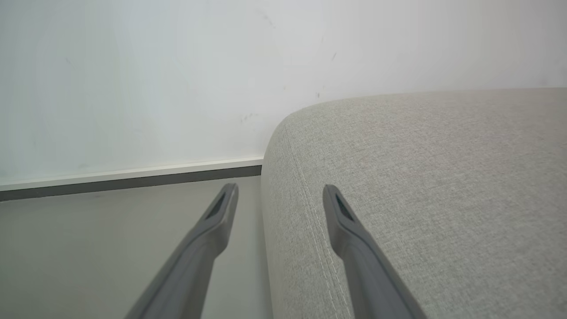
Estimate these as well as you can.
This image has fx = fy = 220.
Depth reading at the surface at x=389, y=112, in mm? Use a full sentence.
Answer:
The camera sees the surface at x=389, y=112 at a depth of 261 mm.
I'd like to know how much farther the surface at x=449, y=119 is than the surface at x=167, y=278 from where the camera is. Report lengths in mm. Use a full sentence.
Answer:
The extra depth of the surface at x=449, y=119 over the surface at x=167, y=278 is 171 mm.
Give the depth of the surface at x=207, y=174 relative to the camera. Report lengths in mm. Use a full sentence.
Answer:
From where the picture was taken, the surface at x=207, y=174 is about 670 mm away.
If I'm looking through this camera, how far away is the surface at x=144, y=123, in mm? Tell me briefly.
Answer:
The depth at the surface at x=144, y=123 is 547 mm.
